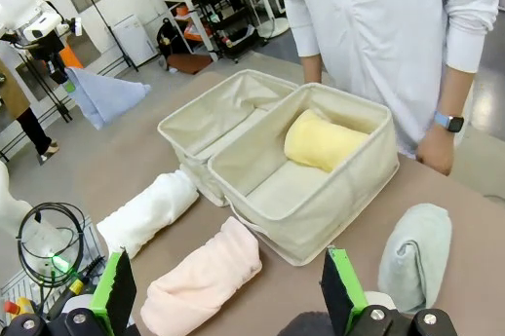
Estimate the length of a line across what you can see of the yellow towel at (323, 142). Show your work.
Real size ≈ 9.0 cm
Edge pixels: (313, 166), (332, 123)
Size in pixels = √((332 - 313)² + (166 - 123)²) = 47 px
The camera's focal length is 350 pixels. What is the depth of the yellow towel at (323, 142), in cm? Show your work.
Distance from the camera = focal length × real size / size in pixels = 350 × 9.0 / 47 = 67.0 cm
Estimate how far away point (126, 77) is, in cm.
423.7
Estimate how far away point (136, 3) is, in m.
4.138
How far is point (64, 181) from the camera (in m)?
3.004
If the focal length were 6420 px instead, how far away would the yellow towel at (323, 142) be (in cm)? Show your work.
Distance from the camera = focal length × real size / size in pixels = 6420 × 9.0 / 47 = 1229.4 cm
